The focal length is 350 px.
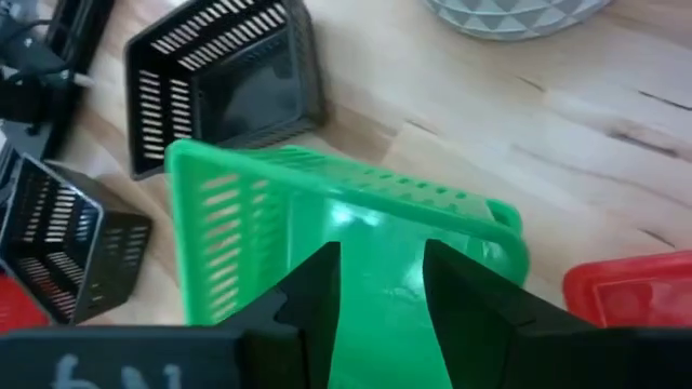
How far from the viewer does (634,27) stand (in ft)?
0.559

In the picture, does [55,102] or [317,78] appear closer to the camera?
[317,78]

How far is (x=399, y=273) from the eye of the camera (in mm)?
206

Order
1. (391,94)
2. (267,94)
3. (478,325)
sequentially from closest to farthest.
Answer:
(478,325) → (391,94) → (267,94)

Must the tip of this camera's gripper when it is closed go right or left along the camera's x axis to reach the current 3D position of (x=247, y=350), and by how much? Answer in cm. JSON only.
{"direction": "left", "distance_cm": 2.1}

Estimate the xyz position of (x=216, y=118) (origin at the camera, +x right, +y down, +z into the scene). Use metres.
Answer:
(-0.114, -0.066, 0.294)

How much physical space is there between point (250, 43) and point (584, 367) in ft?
0.972

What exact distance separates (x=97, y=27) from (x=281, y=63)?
276 millimetres

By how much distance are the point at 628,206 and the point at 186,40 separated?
307 millimetres

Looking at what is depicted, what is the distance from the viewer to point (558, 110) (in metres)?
0.182

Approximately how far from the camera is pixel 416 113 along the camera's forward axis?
0.217 meters

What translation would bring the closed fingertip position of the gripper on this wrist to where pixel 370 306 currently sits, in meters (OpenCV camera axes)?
(0.001, 0.049, 0.104)

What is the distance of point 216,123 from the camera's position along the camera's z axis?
29.4 cm

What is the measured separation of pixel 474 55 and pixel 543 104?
4.9cm

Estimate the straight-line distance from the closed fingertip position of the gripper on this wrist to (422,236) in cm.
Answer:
9.6

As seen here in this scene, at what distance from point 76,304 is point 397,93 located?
300mm

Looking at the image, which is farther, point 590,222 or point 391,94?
point 391,94

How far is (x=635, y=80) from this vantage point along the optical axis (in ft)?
0.553

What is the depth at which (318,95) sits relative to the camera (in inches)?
9.21

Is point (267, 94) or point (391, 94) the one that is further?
point (267, 94)

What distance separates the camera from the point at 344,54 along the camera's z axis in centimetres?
24.5

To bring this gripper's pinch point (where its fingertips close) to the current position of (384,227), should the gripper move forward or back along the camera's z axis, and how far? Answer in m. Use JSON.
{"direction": "forward", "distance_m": 0.101}

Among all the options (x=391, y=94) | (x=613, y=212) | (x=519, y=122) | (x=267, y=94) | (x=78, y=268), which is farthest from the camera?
(x=78, y=268)

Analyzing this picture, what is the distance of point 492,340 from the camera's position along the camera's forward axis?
6.4 cm

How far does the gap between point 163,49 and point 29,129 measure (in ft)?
0.814

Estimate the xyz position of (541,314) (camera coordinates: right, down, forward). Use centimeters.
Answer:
(3.4, 2.1, 6.2)

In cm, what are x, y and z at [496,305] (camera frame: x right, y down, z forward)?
(2.7, 2.1, 6.5)
